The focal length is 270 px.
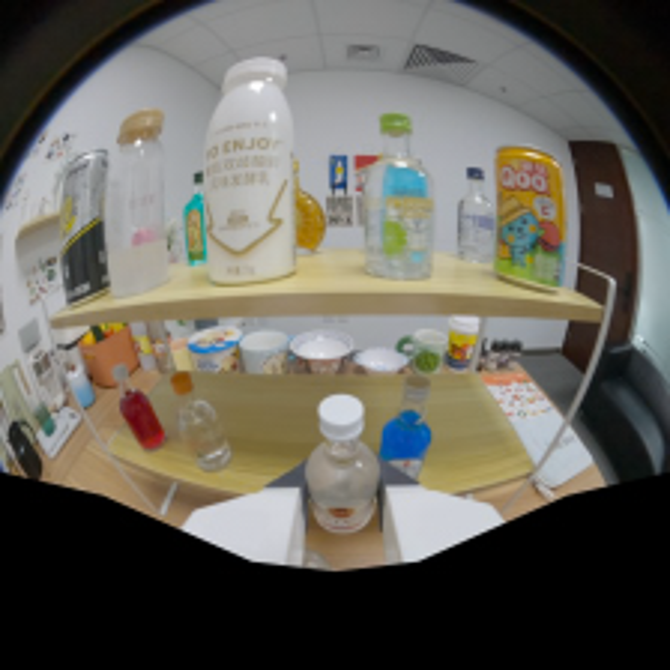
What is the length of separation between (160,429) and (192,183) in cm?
186.2

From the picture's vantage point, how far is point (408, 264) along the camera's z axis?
0.125 meters

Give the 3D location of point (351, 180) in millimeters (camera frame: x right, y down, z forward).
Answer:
(117, -1121, 1637)

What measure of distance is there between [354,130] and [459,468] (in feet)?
6.791

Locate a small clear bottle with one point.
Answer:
(204, 429)

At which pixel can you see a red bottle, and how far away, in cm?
[142, 417], 19.6 cm

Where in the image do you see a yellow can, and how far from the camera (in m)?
(527,216), 0.108 m

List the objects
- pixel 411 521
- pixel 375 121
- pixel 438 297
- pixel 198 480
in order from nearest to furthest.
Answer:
pixel 411 521, pixel 438 297, pixel 198 480, pixel 375 121

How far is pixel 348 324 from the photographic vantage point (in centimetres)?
212.2

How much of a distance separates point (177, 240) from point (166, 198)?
0.331 meters

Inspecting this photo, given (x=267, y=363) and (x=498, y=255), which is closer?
(x=498, y=255)

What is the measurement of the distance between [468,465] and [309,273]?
0.719ft

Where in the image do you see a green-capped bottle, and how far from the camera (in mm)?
[399,201], 113 mm

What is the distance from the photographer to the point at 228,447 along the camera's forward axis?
0.222 m

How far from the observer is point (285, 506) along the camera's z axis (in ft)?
0.263

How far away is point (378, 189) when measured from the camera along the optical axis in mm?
115

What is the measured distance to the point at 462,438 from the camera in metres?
0.237

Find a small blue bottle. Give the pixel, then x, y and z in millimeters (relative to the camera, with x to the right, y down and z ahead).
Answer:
(408,435), at (53, 71, 175)

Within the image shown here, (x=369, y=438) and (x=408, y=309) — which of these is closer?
(x=408, y=309)

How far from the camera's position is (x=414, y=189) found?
0.110 meters

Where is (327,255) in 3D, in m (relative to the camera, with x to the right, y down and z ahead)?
(-0.007, -0.073, 0.226)

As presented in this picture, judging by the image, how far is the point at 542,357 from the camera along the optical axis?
2066 mm

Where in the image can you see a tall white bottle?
[249,171]
